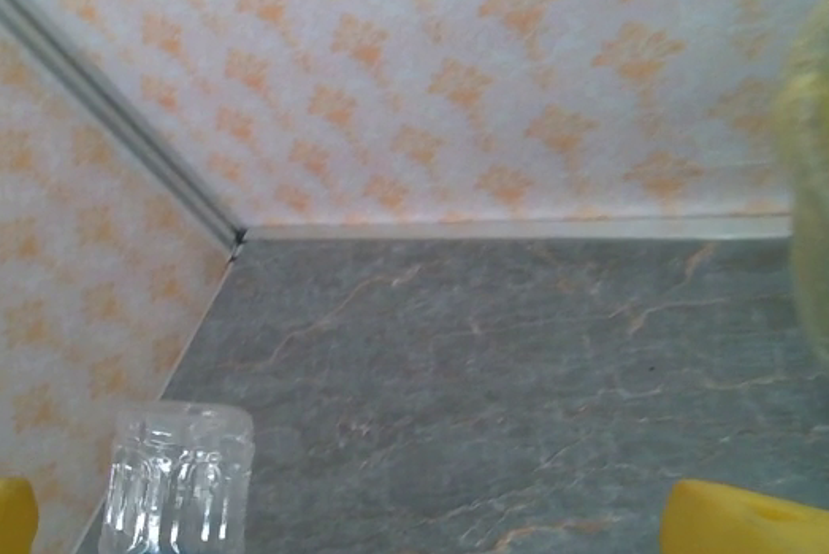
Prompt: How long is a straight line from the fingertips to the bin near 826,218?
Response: Roughly 0.181 meters.

